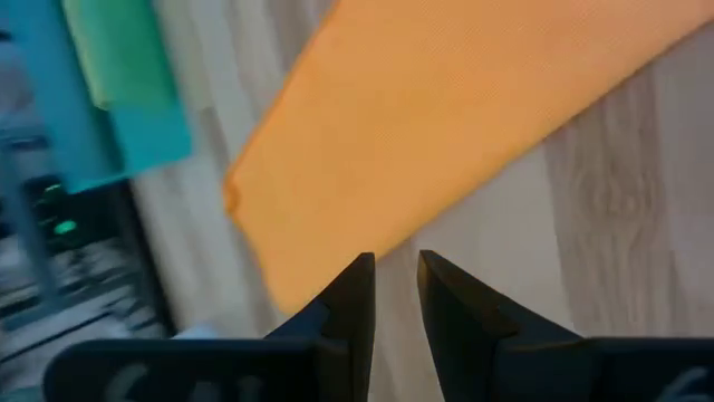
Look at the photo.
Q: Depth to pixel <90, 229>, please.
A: 223.4 centimeters
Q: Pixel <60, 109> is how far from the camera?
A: 41.1 centimeters
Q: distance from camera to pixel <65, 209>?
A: 214.3 centimeters
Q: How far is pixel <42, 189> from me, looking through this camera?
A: 211.0 centimeters
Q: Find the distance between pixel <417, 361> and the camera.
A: 26.5 centimeters
